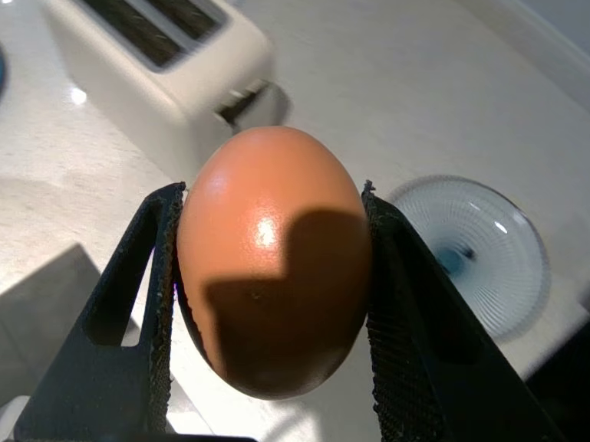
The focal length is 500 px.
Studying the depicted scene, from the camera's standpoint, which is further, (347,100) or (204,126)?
(347,100)

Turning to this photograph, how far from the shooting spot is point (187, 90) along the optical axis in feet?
1.348

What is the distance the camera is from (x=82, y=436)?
2.47 inches

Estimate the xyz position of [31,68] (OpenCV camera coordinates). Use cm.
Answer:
(-33.0, -19.3, 58.5)

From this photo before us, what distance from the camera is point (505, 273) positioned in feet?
1.808

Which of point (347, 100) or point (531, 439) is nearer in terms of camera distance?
point (531, 439)

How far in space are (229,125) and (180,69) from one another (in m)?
0.063

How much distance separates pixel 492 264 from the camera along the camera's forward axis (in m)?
0.556

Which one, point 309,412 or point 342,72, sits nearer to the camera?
point 309,412

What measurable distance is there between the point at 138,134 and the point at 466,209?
36.2 cm

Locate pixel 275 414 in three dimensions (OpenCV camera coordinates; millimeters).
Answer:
(-20, 188, 478)

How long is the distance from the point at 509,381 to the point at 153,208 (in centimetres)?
7.6

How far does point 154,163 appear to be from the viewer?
0.559 meters

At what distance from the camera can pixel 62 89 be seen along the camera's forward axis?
1.902 ft

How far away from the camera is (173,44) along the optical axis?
0.427m

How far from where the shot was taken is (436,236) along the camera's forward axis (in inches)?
22.02

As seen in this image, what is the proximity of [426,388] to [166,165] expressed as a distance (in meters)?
0.473

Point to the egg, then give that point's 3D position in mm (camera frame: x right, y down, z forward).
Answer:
(275, 261), at (-4, 7, 90)
